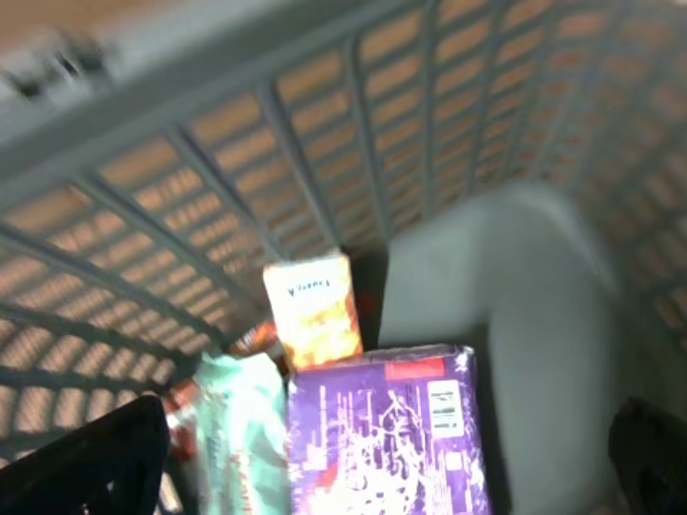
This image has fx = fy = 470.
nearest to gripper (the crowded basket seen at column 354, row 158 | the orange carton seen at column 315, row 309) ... the crowded basket
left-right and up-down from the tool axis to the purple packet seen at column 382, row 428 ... left by 0.002 meters; down by 0.146 meters
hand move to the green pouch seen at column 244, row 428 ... left by 0.091 meters; down by 0.157 meters; forward by 0.148 meters
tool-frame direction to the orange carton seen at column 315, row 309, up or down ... down
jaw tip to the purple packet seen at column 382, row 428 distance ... 0.201 meters
